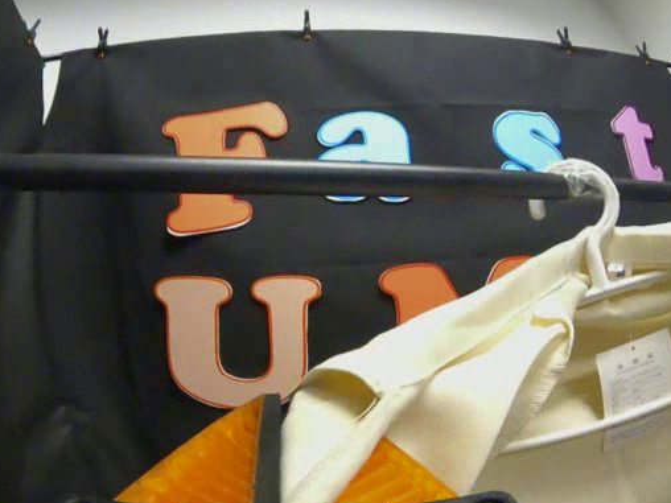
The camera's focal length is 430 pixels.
Operator: Can you see a rail? (Y/N)
Robot: Y
